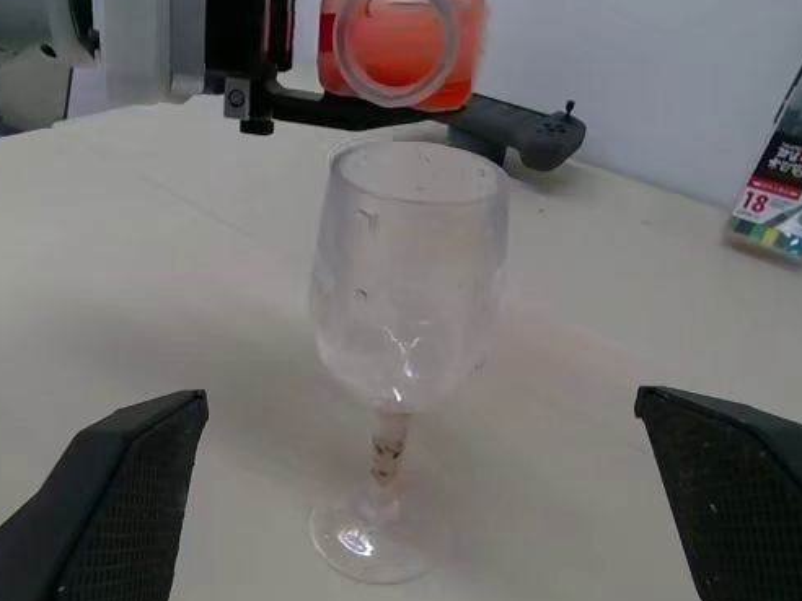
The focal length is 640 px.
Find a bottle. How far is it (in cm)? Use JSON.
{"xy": [401, 28], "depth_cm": 21.2}
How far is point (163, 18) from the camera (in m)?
0.21
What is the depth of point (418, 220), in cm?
19.9
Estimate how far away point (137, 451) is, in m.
0.08
